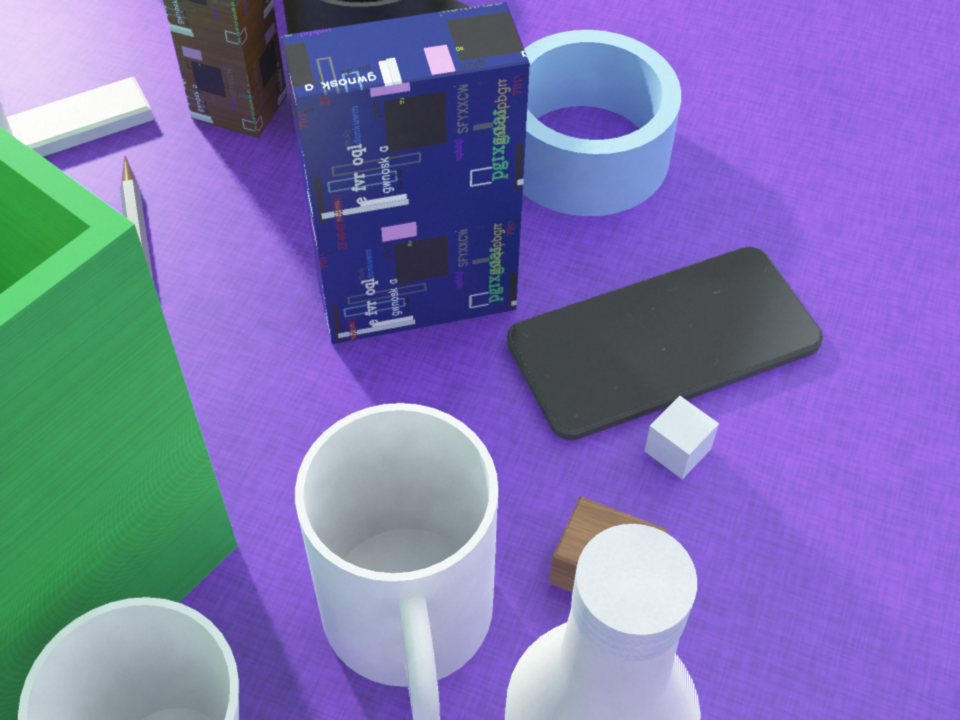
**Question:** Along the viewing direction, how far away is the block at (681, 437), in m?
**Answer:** It's roughly 0.583 m from the lens.

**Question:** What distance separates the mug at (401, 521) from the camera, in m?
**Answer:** I'd estimate 0.569 m.

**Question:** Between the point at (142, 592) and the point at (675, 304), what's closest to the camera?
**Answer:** The point at (142, 592), I think.

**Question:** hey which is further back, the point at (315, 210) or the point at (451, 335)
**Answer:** That's the point at (451, 335).

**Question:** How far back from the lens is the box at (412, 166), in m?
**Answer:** Roughly 0.549 m from the viewpoint.

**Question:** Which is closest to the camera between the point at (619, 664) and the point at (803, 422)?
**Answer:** That's the point at (619, 664).

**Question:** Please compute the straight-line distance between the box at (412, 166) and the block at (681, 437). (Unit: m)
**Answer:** Somewhere around 0.174 m.

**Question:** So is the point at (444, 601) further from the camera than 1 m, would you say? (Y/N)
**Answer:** N

